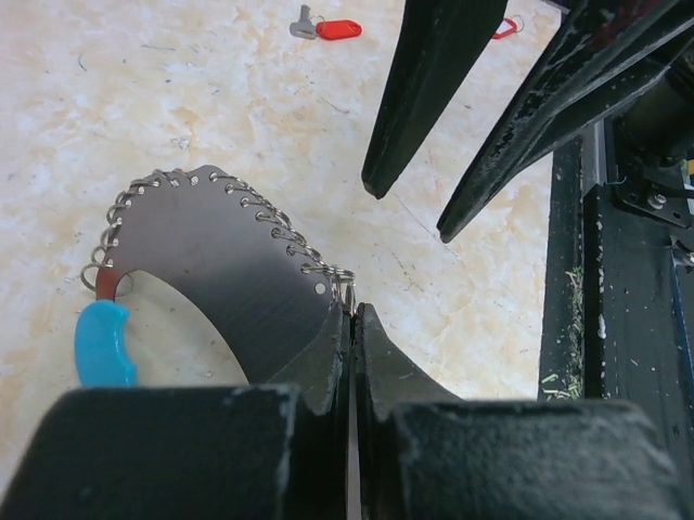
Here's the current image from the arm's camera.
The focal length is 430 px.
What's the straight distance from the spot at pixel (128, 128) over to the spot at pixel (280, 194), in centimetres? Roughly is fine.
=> 11 cm
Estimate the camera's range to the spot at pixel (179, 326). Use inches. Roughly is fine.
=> 9 in
